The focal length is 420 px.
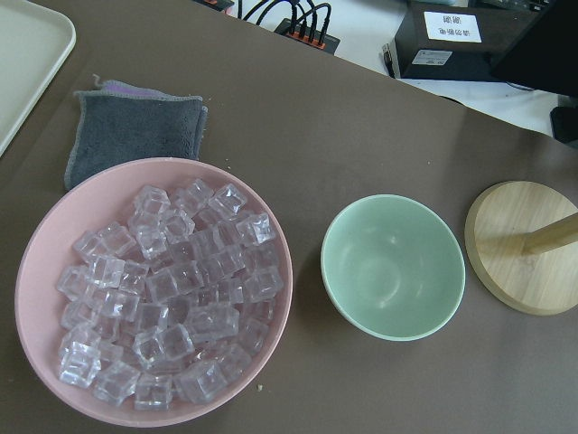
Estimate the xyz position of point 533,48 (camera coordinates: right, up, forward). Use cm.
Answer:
(26.4, 18.1, 45.1)

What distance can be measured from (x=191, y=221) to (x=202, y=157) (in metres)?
0.112

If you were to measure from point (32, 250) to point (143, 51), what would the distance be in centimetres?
27.9

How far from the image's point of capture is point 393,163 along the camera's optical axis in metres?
0.477

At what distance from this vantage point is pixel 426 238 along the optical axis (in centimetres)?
40.7

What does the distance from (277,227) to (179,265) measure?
0.098 m

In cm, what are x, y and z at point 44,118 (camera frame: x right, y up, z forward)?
(-26.0, 10.3, 44.2)

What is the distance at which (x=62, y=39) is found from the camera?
1.552 ft

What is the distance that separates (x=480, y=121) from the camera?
1.672ft

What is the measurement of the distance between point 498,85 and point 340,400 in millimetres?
549

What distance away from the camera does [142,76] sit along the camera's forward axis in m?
0.473

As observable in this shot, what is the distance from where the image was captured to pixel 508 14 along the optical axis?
2.059ft

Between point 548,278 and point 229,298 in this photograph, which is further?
point 548,278

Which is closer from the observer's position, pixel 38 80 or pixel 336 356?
pixel 336 356

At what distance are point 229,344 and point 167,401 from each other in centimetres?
6.0

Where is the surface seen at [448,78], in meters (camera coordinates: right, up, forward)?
(0.245, 0.213, 0.647)

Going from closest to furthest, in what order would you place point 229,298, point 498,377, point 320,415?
point 229,298
point 320,415
point 498,377

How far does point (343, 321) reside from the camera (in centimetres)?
41.2

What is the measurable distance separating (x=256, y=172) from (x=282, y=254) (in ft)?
0.488

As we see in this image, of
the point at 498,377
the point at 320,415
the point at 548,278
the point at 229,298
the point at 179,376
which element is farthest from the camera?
the point at 548,278

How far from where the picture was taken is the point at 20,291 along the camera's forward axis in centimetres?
29.5

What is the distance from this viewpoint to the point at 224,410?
373mm

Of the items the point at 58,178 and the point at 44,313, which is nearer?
the point at 44,313
